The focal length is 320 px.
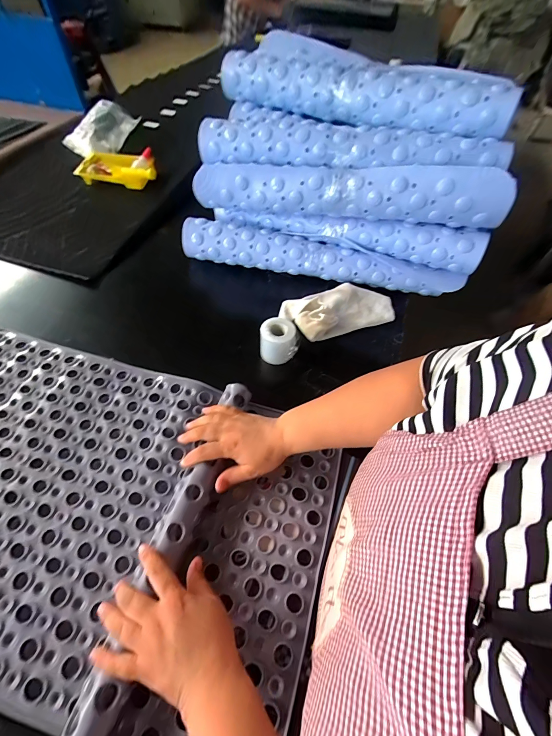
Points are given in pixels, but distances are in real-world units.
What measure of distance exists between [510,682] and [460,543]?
70 mm

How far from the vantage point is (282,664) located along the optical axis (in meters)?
0.355

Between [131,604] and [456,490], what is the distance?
35.0cm

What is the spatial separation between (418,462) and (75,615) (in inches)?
17.17

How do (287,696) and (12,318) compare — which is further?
(12,318)

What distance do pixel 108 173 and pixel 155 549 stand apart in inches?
41.08

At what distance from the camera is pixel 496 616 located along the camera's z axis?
0.524 ft

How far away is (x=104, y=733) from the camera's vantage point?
0.975ft

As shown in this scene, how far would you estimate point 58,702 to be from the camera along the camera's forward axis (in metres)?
0.323

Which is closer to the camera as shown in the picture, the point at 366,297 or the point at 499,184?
the point at 499,184

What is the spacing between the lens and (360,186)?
2.079 ft

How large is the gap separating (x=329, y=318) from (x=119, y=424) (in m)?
0.436

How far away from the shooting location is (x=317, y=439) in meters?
0.426

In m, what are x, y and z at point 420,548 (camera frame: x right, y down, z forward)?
(0.096, 0.121, 0.207)

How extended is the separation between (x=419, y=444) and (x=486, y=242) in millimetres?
552

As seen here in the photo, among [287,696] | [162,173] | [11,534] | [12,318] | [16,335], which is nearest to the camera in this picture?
[287,696]

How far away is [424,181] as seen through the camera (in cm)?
59.9

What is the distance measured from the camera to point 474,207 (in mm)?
587

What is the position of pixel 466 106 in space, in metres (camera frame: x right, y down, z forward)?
(0.350, -0.479, 0.604)

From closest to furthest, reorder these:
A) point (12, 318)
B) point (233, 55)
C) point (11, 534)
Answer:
point (11, 534)
point (12, 318)
point (233, 55)

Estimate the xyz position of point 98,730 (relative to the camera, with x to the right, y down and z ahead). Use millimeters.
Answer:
(-175, 358, 296)

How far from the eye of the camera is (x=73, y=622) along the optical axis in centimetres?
36.3

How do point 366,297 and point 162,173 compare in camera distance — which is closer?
point 366,297
